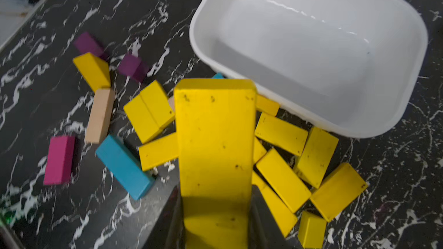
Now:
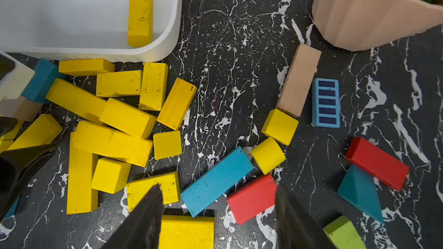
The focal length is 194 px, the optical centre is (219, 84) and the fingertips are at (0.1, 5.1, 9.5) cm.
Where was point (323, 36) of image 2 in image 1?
out of view
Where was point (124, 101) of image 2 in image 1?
[285, 160]
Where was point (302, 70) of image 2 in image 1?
out of view
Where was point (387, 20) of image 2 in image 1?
out of view
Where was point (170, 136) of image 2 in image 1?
[318, 225]
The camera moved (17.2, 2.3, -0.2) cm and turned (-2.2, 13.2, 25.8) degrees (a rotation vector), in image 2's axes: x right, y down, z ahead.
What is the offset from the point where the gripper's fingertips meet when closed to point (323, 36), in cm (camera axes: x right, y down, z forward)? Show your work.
Same point in image 1: out of view, so can't triangulate
Estimated depth ≈ 27.0 cm
Right of the camera ≈ 14.5 cm
Down from the camera ≈ -6.3 cm
From the fingertips = (right, down, depth) - fingertips = (14.5, -6.3, 27.0) - (0.1, 5.1, 9.5) = (14.4, -11.4, 17.5) cm
Between the fingers? no
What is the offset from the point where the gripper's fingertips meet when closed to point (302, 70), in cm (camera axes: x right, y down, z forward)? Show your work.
Same point in image 1: out of view, so can't triangulate
Estimated depth ≈ 25.6 cm
Right of the camera = (x - centre x) × depth / focal length = (302 - 219) × 25.6 / 194 = 11.0 cm
Down from the camera = (y - centre y) × depth / focal length = (70 - 84) × 25.6 / 194 = -1.8 cm
From the fingertips = (right, down, depth) - fingertips = (11.0, -1.8, 25.6) - (0.1, 5.1, 9.5) = (10.9, -6.9, 16.1) cm
Between the fingers? no
